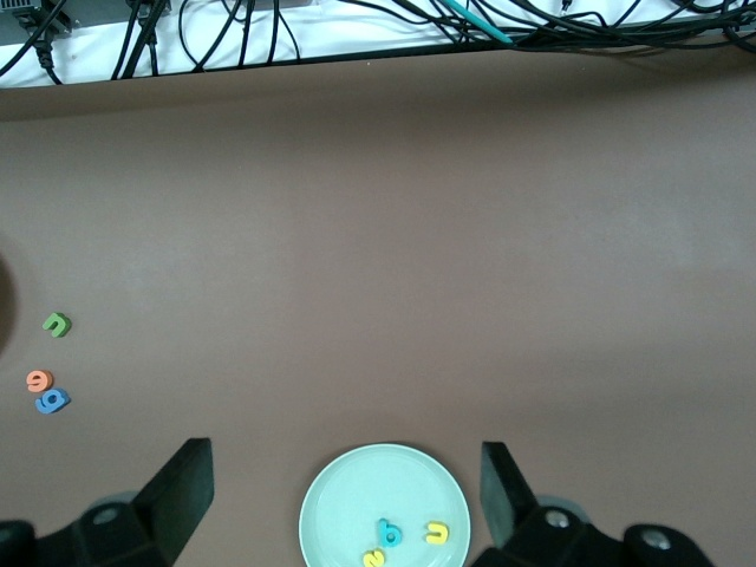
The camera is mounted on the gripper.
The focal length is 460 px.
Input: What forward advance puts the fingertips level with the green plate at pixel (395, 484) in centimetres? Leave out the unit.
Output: 35.9
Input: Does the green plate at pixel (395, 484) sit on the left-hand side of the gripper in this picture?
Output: no
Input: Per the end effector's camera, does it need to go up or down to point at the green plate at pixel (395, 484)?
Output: down
